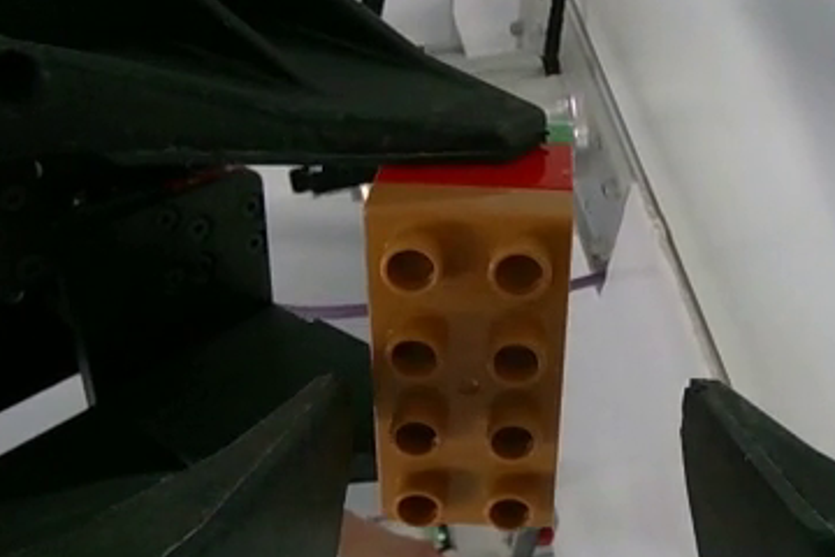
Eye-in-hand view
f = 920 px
Find the distance between the orange-brown brick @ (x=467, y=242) and the camera. In centimetres, please. Number only. -> 13.6
How far is the orange-brown brick displaced sideways from the gripper fingers (centimetres)? -> left by 0.7
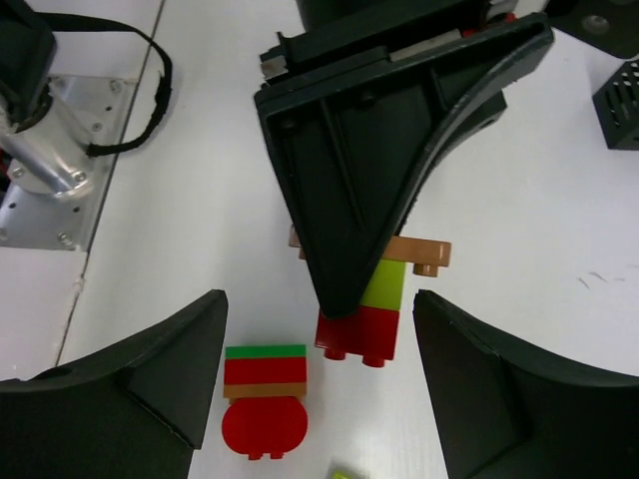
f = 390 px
Find the distance between the green lego brick @ (x=382, y=294) and the camera. In centimetres, please. Number only. -> 15.0
How far is the green lego brick @ (x=382, y=294) displaced sideways from the gripper fingers (centimetres)? -> right by 2.4
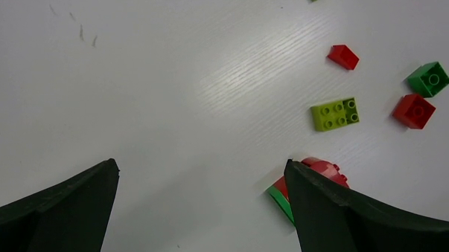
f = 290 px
Find the distance between the green lego @ (x=430, y=79) and the camera. In centimetres, please. Number only. -> 34.9
How far is the green lego @ (x=430, y=79) displaced sideways from the gripper fingers (centimetres)? -> right by 27.0
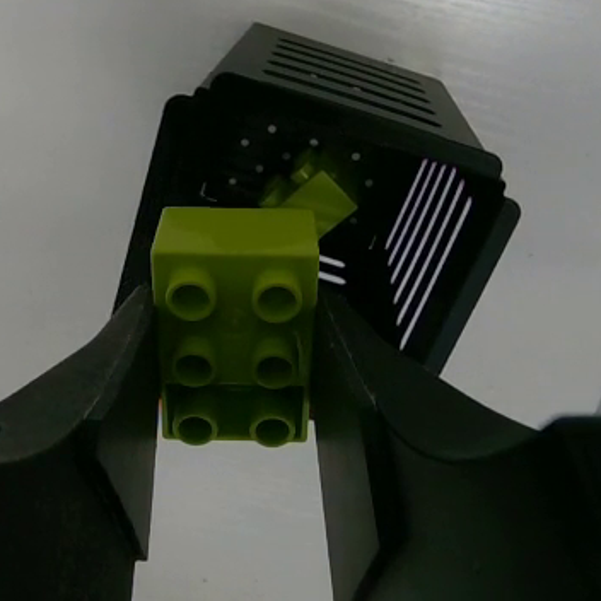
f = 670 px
Find the distance between the black basket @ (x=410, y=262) and the camera. In centimetres, please. Number only. -> 21.3
How far is the black basket displaced sideways from the gripper fingers (centimetres)? -> right by 5.4
